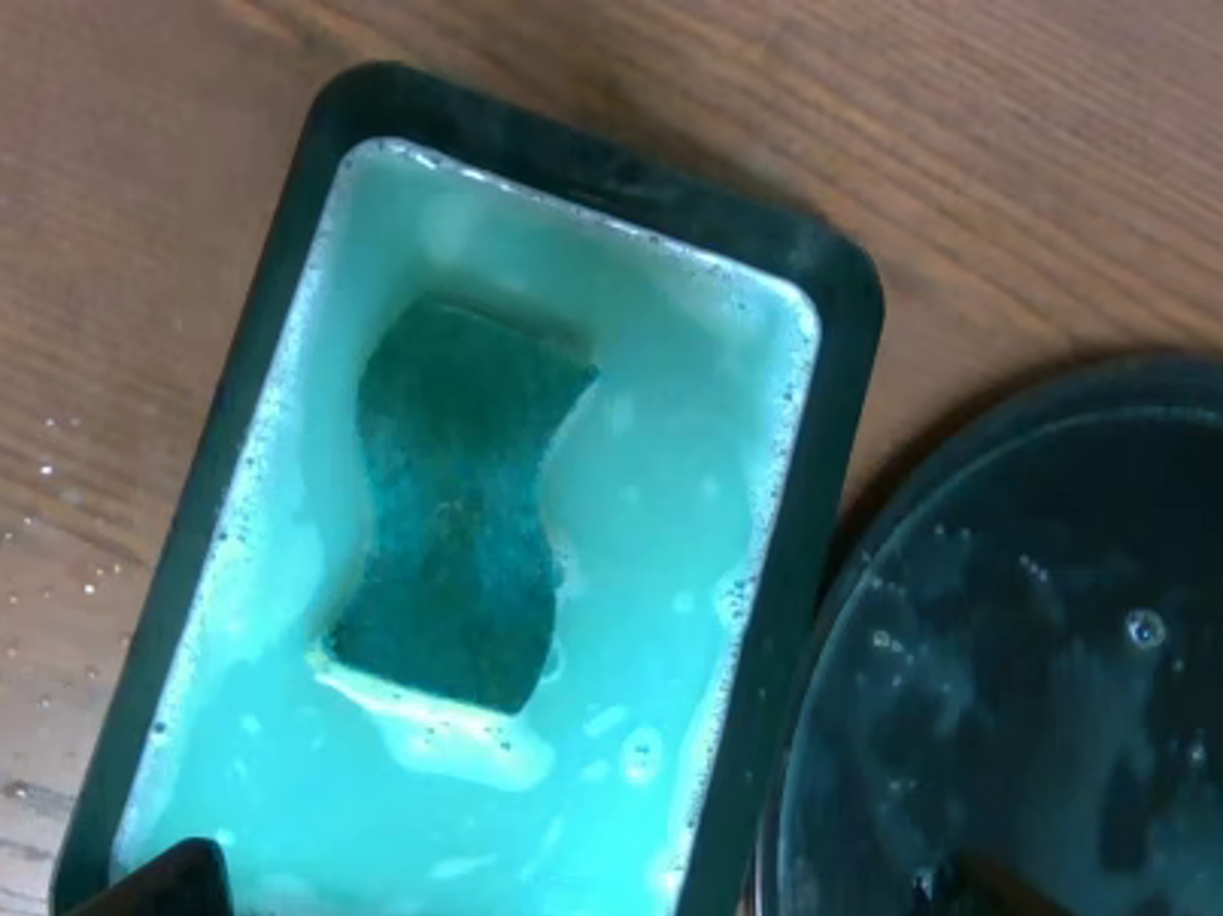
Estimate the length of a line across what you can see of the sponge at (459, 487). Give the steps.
Actual size: about 12.4 cm
Endpoints: (421, 716), (488, 315)
Apparent size = sqrt((488 - 421)^2 + (716 - 315)^2) = 407 px
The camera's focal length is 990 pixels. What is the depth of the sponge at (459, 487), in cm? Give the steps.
Distance = focal length * actual size / apparent size = 990 * 12.4 / 407 = 30.2 cm
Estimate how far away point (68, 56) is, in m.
0.31
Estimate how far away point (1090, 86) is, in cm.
38.6
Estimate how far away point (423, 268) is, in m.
0.32
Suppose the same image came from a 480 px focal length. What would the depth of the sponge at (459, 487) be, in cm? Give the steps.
Distance = focal length * actual size / apparent size = 480 * 12.4 / 407 = 14.6 cm
